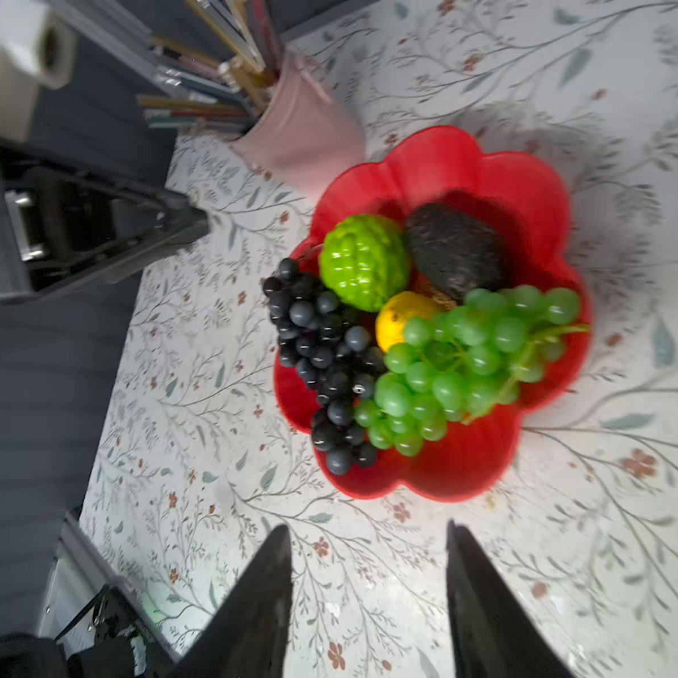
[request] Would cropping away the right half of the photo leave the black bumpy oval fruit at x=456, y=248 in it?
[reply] No
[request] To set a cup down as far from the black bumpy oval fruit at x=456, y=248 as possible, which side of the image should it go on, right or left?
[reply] Left
